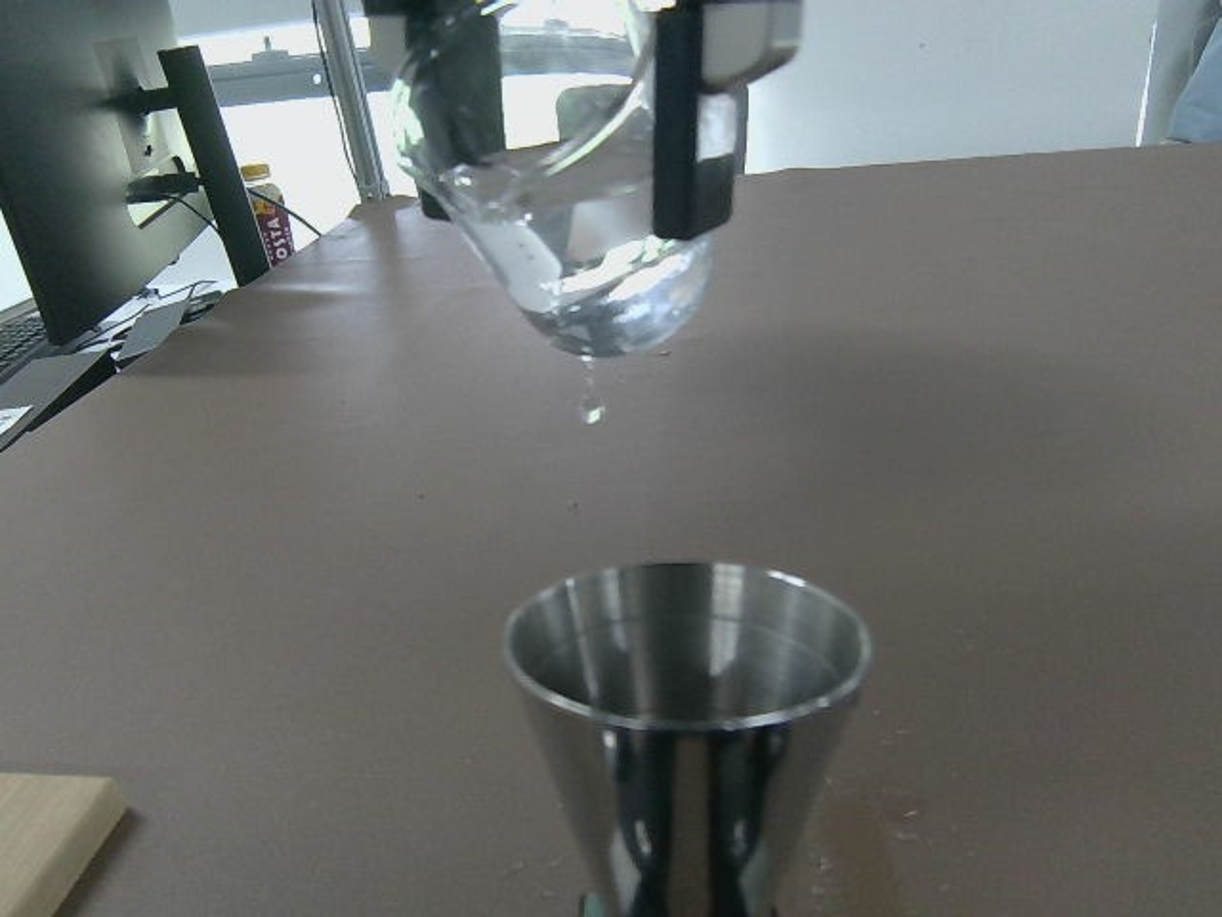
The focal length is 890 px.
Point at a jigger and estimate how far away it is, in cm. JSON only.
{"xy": [690, 688], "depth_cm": 13.4}
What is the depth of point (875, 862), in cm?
28.8
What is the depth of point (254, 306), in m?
0.886
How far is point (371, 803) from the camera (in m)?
0.331
